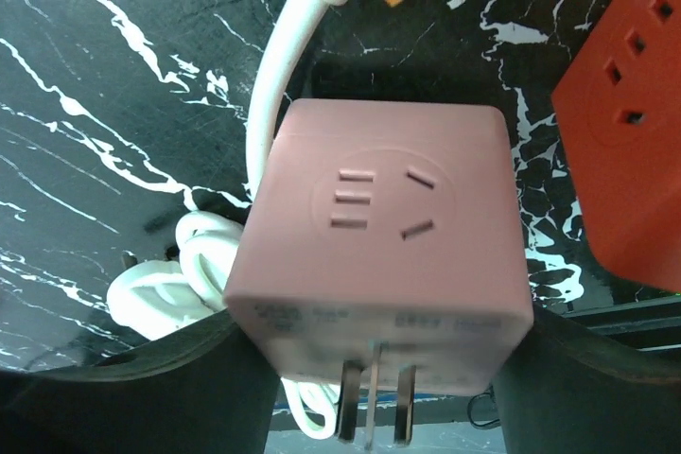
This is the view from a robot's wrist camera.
The socket at pixel 380,260 has a width of 5.7 centimeters.
The range from the camera to the socket at pixel 380,260 is 8.0 centimeters.
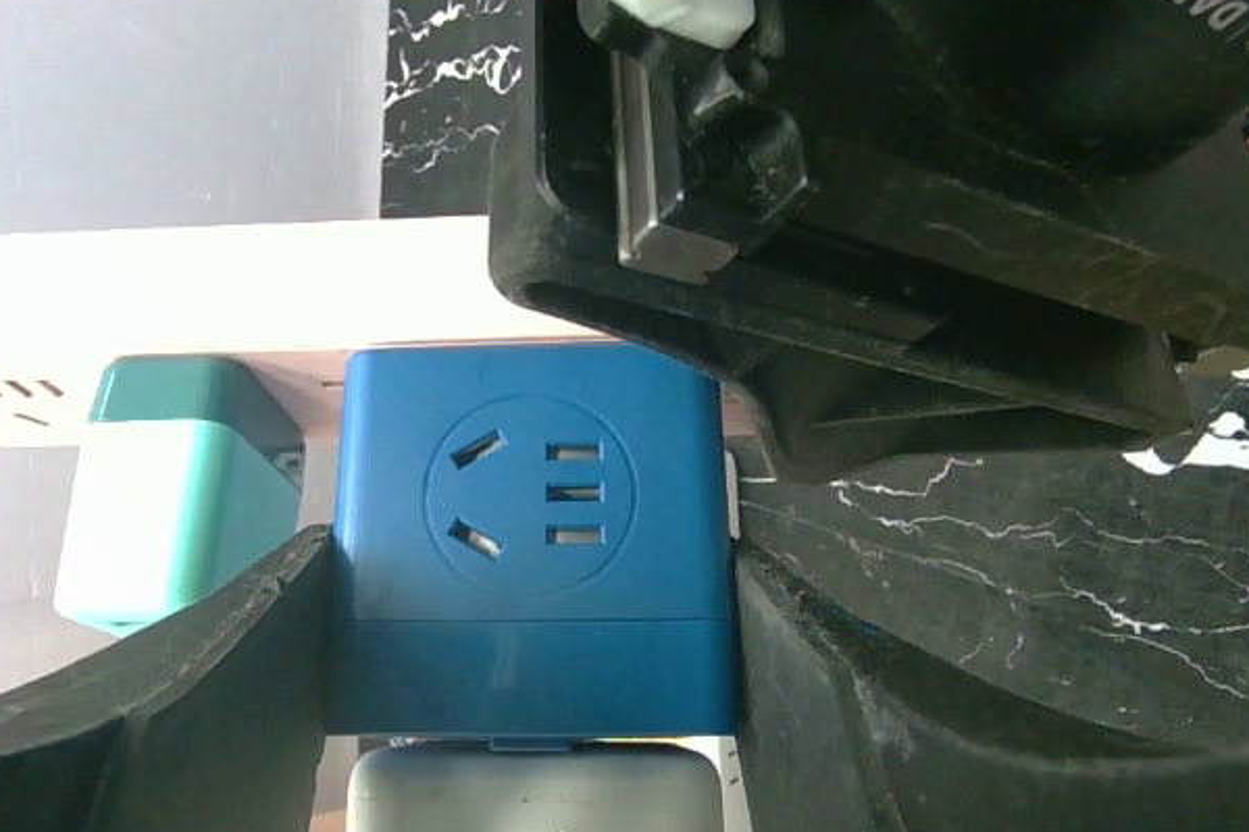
The blue cube plug at pixel 531,618 has a width of 5.5 centimeters.
The range from the camera to the blue cube plug at pixel 531,618 is 12.5 centimeters.
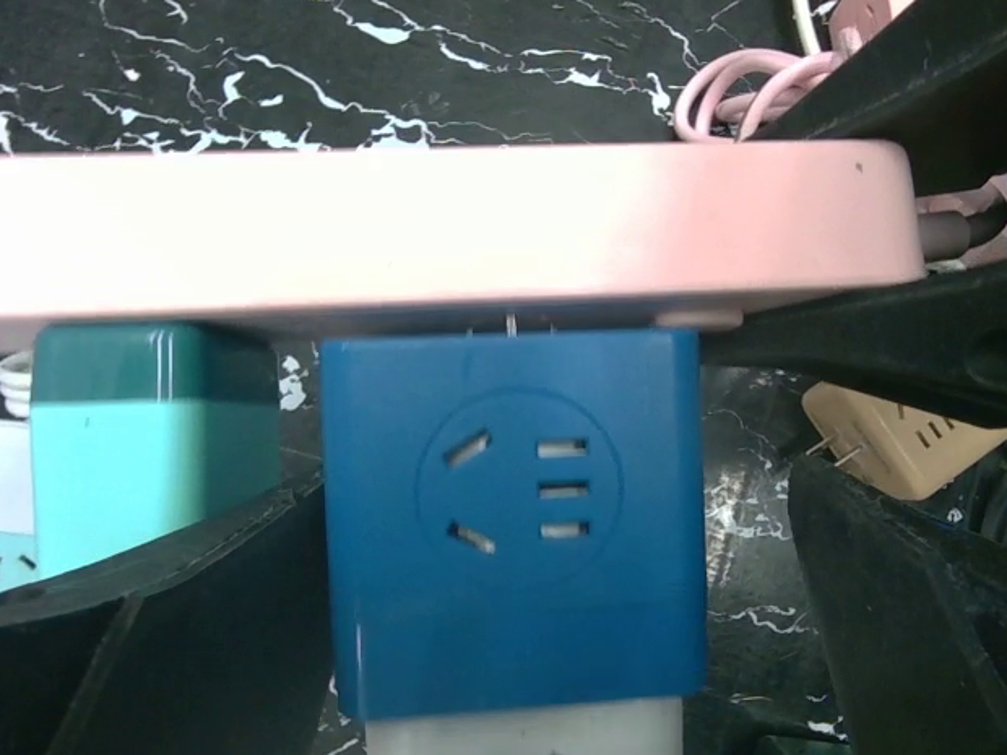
The range from the camera to the slim pink bar at pixel 346,241 is 10.9 centimeters.
